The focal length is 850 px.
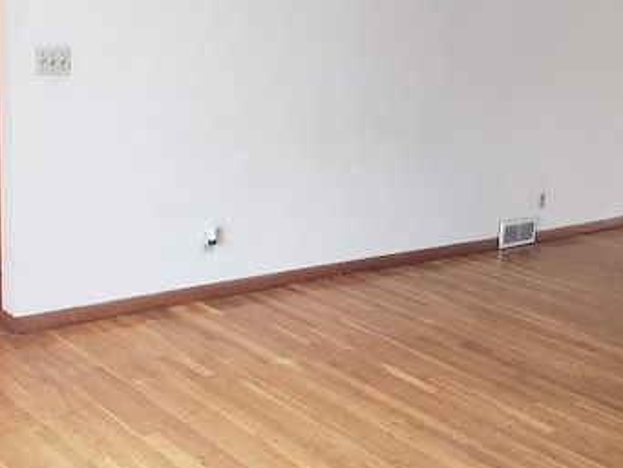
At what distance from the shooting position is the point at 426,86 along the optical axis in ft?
17.1

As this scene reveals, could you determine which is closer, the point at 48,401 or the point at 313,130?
the point at 48,401

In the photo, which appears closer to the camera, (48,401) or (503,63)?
(48,401)

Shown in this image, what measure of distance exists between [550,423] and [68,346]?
2038 millimetres

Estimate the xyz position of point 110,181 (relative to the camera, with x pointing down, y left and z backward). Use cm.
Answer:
(-24, 93, -396)

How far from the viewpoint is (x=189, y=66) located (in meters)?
4.11

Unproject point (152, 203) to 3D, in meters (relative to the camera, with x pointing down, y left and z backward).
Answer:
(-0.15, 0.77, -4.13)

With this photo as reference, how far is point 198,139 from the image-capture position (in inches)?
166

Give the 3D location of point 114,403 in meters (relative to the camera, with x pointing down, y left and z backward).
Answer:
(0.64, 0.74, -3.21)

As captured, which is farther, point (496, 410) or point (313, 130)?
point (313, 130)

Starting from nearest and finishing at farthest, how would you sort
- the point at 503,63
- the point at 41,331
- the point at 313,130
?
the point at 41,331 → the point at 313,130 → the point at 503,63

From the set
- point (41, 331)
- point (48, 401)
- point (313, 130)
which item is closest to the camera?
point (48, 401)

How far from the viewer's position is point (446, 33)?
17.2 ft

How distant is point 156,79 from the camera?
13.2 feet

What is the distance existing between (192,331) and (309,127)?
4.48ft

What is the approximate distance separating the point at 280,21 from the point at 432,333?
1775 mm

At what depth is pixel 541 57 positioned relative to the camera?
19.2 feet

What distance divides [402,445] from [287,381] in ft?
2.12

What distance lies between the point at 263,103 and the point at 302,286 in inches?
41.3

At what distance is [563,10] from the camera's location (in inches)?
231

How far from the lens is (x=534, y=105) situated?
19.3 ft

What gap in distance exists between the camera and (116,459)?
111 inches

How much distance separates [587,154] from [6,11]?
441 cm
